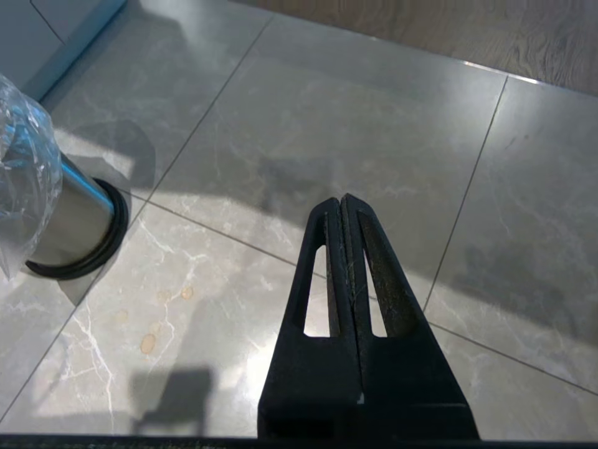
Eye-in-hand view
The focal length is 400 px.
1. is the point at (169, 102) further away than 50 cm from cam
Return JSON.
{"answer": true}
2. What's the as-the-crow-flies distance from the point at (169, 126) to the point at (408, 85) (cm)? No need to be exact. Return JSON.
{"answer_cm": 55}
3. What's the range from the camera to the point at (408, 85) (cm)? No need to be exact. Return JSON.
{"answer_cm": 90}
4. How far does the point at (169, 126) lie from the point of view of this shot (cm)? No need to be exact. Return JSON.
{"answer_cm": 92}
5. Please tell me whether the point at (413, 202) or the point at (128, 144) is farther from the camera. Return JSON.
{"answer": "point at (128, 144)"}
6. how far away is the point at (263, 147) from the camera in this shot
[cm] No need to be exact. Return JSON.
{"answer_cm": 87}
7. How far apart, point to point, are the point at (413, 202) and the point at (169, 102) (cm)? No need to be exact. Return JSON.
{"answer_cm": 61}
